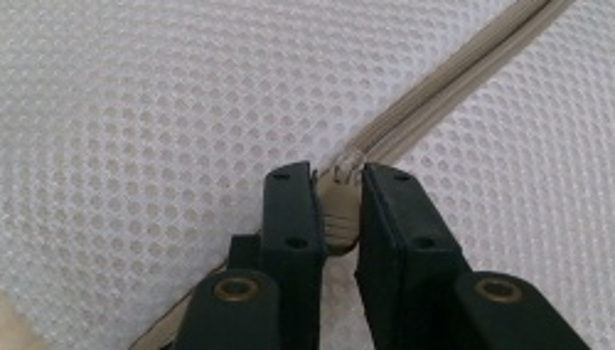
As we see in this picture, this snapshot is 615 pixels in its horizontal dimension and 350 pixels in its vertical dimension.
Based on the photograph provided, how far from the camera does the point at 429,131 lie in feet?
0.497

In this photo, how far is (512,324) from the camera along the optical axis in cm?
6.6

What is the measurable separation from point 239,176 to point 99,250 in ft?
0.127

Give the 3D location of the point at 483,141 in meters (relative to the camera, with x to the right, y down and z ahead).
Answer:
(0.050, -0.009, 0.153)

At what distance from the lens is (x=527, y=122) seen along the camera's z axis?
6.20 inches

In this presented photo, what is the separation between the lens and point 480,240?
5.70 inches

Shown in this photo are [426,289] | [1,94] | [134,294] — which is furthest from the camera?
[1,94]

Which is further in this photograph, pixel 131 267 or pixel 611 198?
pixel 611 198

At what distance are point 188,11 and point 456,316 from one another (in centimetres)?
11.9

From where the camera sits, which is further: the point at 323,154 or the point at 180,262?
the point at 323,154

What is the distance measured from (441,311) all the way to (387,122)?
0.080 meters

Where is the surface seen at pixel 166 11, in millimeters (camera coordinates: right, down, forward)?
(-40, -46, 154)

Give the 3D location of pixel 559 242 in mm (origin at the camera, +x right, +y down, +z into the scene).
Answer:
(70, 19, 147)

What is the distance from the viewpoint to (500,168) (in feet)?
0.499

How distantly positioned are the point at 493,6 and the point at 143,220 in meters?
0.123

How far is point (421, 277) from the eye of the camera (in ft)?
0.255

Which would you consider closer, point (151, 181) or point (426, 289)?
point (426, 289)

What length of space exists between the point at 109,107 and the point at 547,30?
132 millimetres

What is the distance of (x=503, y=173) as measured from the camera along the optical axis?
152 mm

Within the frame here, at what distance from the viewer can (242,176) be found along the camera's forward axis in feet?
0.454

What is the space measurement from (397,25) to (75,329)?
12.0cm

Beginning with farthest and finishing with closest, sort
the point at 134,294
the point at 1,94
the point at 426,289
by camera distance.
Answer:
the point at 1,94 > the point at 134,294 > the point at 426,289

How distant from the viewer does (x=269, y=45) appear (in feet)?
0.503
